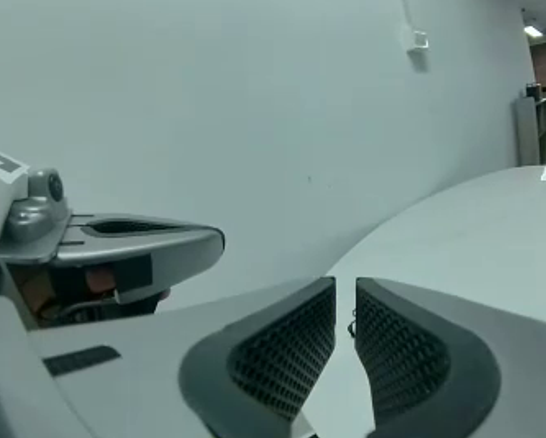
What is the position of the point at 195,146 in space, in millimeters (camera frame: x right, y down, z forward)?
(-164, -142, 514)

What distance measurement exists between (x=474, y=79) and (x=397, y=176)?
0.75m

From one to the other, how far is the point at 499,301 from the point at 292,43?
2.330ft

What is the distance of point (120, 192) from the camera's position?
48.7 cm

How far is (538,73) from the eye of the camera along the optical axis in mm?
2542

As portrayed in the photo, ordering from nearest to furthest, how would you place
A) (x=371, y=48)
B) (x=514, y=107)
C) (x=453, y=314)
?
(x=453, y=314) < (x=371, y=48) < (x=514, y=107)

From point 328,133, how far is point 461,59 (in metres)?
0.83

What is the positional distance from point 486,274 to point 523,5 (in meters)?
4.75

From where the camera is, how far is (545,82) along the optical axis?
2500 millimetres

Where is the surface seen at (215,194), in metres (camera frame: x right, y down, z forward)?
(-0.123, -0.050, 0.552)

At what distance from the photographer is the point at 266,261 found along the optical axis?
2.053 ft

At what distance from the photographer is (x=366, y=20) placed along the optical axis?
21.87 inches

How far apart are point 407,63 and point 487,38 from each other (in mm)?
856

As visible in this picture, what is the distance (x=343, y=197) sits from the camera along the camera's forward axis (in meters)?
0.67

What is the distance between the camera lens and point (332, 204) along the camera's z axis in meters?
0.66

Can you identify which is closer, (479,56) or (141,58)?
(141,58)

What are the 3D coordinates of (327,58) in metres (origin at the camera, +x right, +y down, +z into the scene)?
(0.124, -0.418, 0.553)

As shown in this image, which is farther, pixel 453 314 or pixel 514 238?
pixel 514 238

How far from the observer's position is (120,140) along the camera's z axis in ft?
1.52

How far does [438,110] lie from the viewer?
2.418 ft

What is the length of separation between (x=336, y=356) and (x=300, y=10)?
758mm

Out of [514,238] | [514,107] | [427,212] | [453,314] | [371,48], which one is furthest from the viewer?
[514,107]

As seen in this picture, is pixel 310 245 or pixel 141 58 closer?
pixel 141 58
